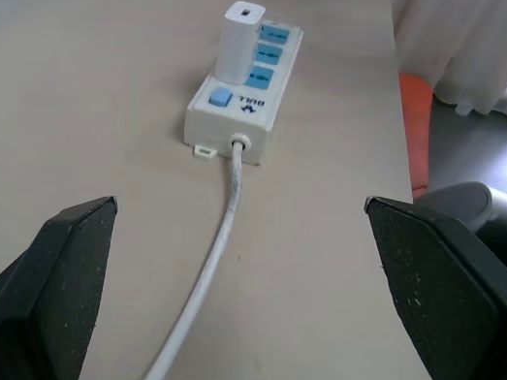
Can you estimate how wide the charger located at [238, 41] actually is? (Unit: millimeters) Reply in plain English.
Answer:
The breadth of the charger located at [238, 41] is about 22 mm.
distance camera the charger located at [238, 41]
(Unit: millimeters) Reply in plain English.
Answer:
From where the picture was taken, the charger located at [238, 41] is about 238 mm away.
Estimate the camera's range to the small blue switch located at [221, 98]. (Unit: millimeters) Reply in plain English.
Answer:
The camera is separated from the small blue switch located at [221, 98] by 241 mm.
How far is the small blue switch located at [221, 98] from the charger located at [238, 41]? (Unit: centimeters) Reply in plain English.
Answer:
Between the small blue switch located at [221, 98] and the charger located at [238, 41], the distance is 3.7 cm.
